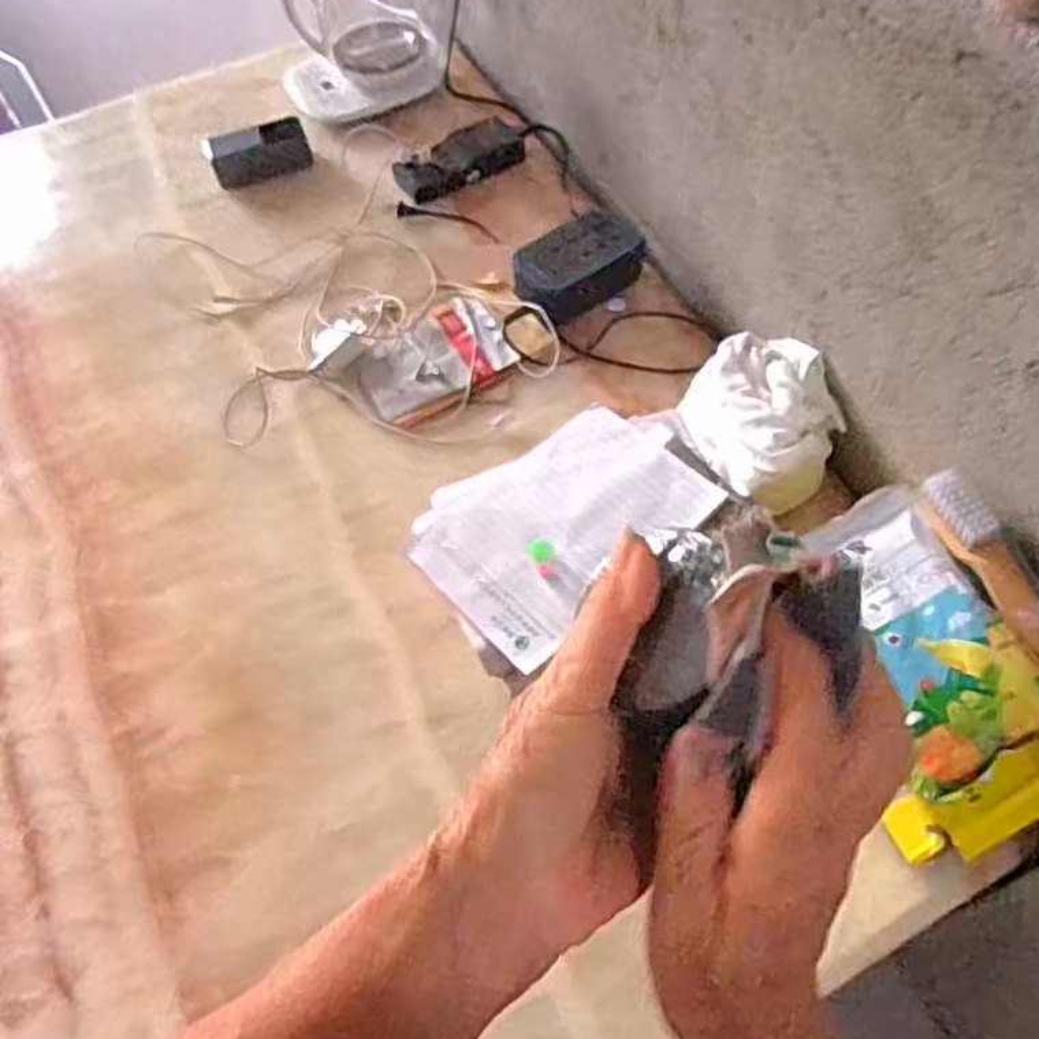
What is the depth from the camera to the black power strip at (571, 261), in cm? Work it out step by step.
Opposite edges: (519, 298), (639, 232)
Actual span across the line of sight ≈ 15.9 cm
Apparent span = √((639 - 519)² + (298 - 232)²) = 137 px
Focal length ≈ 910 px
Distance from the camera = focal length × actual span / apparent span = 910 × 15.9 / 137 = 105.6 cm
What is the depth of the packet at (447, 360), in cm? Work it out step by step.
Opposite edges: (362, 399), (502, 318)
Actual span across the line of sight ≈ 18.3 cm
Apparent span = √((502 - 362)² + (399 - 318)²) = 162 px
Distance from the camera = focal length × actual span / apparent span = 910 × 18.3 / 162 = 102.8 cm
